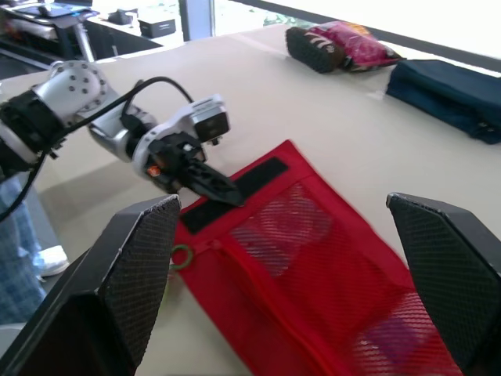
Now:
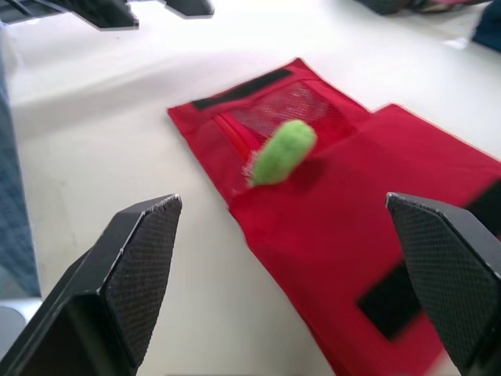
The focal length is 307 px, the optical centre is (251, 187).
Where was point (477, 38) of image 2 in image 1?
[390, 92]
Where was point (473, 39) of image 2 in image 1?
[387, 92]
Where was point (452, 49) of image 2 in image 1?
[375, 101]
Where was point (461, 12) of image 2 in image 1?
[377, 71]
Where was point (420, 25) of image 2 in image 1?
[350, 82]
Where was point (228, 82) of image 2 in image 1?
hidden
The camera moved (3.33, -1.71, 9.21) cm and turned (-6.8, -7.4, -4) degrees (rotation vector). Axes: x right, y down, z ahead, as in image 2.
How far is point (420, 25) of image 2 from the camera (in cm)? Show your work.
Same point in image 1: (350, 82)
Lens distortion: small
With the camera's turn undone = (350, 82) rotated by (6.8, 7.4, 4) degrees = (412, 42)
Parallax in y = 42 − 25 = 17 px
Pixels from centre = 42 − 187 = -145 px
Depth = (focal length × move down − pixels from centre × move ahead) / parallax = (307 × (-1.71) − (-145) × 9.21) / 17 = (-524.97 − (-1335.45)) / 17 = 810.48 / 17 = 47.7 cm
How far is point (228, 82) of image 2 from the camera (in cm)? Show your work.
Same point in image 1: hidden, so can't triangulate
Depth ≈ 37.6 cm
